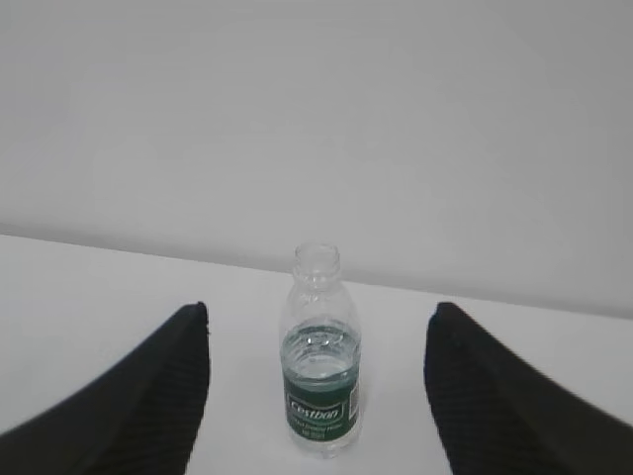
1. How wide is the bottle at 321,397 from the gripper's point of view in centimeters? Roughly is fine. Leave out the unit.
6
